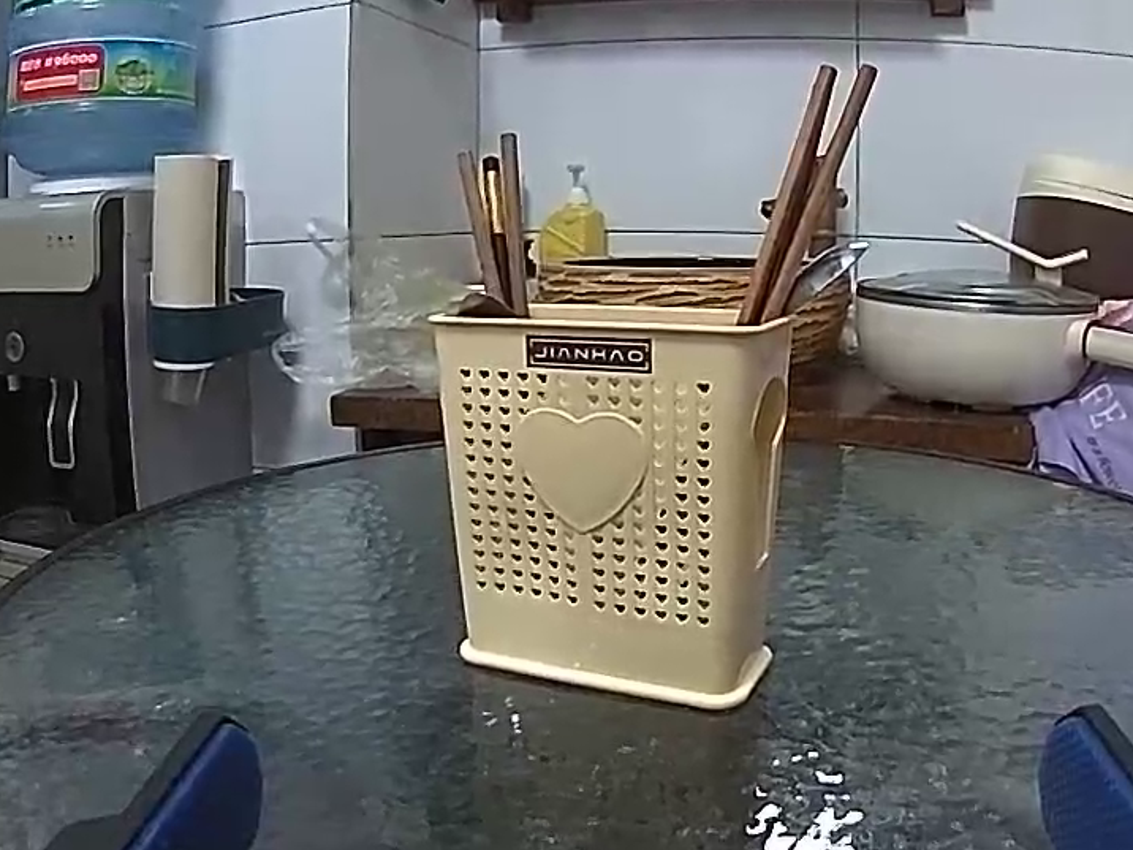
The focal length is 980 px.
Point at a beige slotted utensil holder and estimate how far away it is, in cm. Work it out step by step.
Position in the image: (610, 436)
Endpoints: (452, 494), (774, 514)
Apparent size = sqrt((774 - 452)^2 + (514 - 494)^2) = 323 px
True size: about 13.7 cm
Distance = focal length * true size / apparent size = 980 * 13.7 / 323 = 41.6 cm
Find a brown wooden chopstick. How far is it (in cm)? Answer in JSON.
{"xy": [820, 94], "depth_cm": 40.0}
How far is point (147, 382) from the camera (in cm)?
100.0
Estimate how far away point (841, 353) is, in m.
1.265
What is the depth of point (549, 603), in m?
0.410
